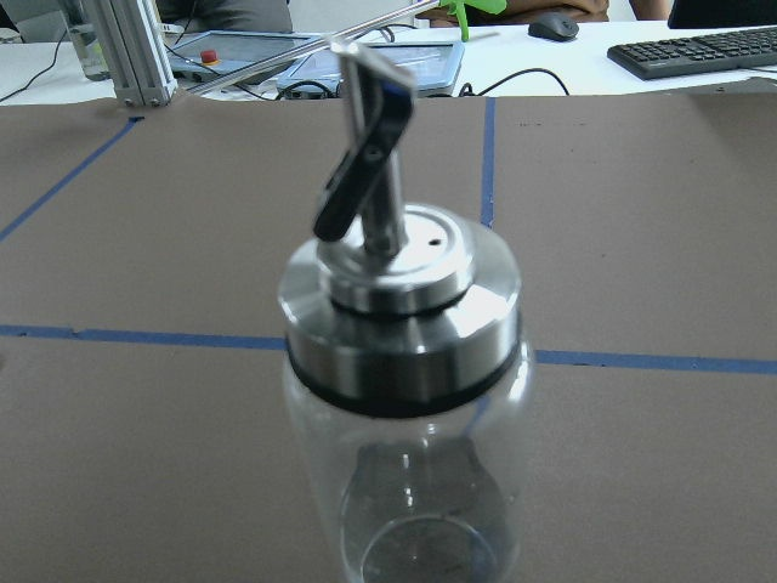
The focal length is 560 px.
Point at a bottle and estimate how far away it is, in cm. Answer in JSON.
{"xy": [408, 367], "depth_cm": 10.3}
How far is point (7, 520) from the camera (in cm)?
25.9
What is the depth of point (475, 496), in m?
0.134
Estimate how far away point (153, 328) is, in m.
0.360
